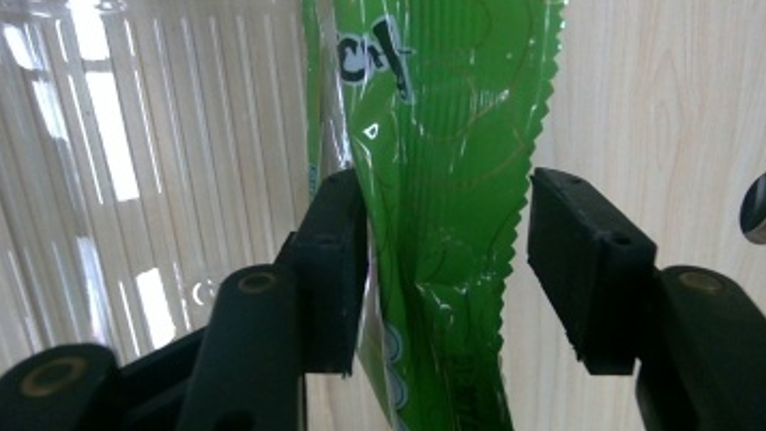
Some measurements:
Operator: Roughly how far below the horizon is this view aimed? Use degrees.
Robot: 68
